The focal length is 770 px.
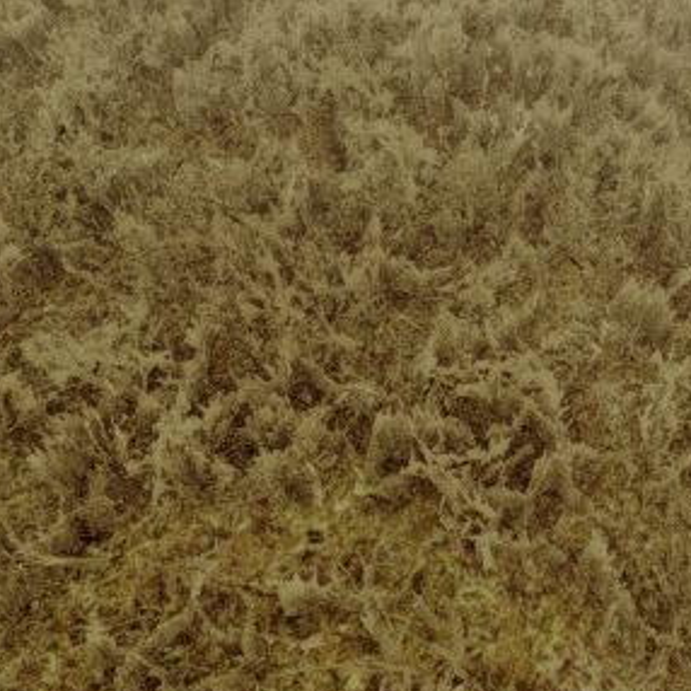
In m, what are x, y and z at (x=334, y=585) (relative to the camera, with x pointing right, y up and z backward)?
(0.00, -0.85, -3.05)

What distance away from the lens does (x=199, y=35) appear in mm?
4838

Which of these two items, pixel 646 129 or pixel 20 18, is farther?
pixel 20 18

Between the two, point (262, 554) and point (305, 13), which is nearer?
point (262, 554)

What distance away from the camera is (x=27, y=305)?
4.01 meters

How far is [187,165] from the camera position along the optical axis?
164 inches

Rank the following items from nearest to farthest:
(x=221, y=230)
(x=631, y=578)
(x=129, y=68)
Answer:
(x=631, y=578), (x=221, y=230), (x=129, y=68)

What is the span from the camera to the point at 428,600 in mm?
3208

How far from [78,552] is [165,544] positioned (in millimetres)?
324

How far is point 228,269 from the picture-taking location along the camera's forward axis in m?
3.53

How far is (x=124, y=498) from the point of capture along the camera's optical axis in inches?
141

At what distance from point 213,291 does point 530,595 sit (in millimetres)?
1873

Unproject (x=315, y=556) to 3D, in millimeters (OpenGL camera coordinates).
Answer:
(-79, -821, -3388)

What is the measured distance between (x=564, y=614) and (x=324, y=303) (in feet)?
5.57

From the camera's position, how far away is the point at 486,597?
3240 mm

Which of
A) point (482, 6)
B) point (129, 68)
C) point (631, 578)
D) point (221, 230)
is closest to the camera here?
point (631, 578)

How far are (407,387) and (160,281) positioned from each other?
138 cm

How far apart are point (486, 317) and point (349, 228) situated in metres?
0.92

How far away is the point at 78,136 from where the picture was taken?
4070 mm

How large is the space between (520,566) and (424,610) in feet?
1.57

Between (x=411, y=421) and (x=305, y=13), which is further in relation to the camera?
(x=305, y=13)

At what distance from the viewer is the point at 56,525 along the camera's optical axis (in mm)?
3399

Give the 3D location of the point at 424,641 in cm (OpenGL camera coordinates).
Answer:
(32, -104, -299)
